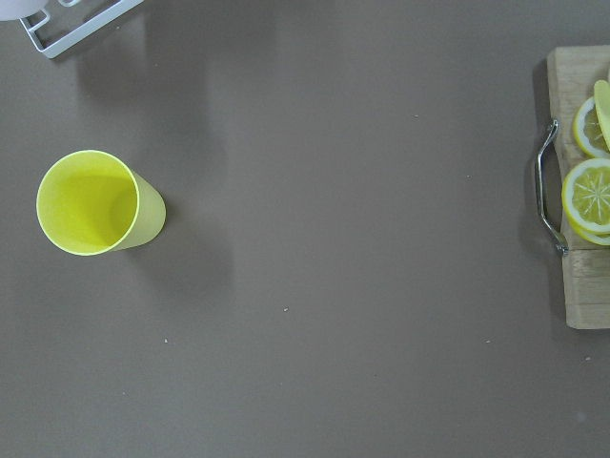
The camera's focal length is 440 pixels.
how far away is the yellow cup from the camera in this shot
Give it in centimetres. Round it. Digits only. 37
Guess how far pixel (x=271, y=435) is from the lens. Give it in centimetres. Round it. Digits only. 38
